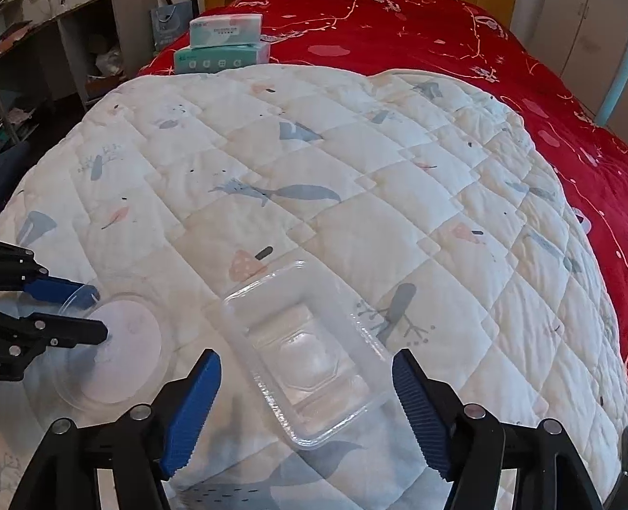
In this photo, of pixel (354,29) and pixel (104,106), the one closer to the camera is pixel (104,106).
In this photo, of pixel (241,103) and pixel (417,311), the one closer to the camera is pixel (417,311).
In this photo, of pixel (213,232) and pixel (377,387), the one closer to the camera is pixel (377,387).
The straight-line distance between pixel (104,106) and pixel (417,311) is 48.4 cm.
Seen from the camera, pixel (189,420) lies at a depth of 7.3 cm.
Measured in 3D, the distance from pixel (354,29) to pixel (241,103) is 67.8 cm.
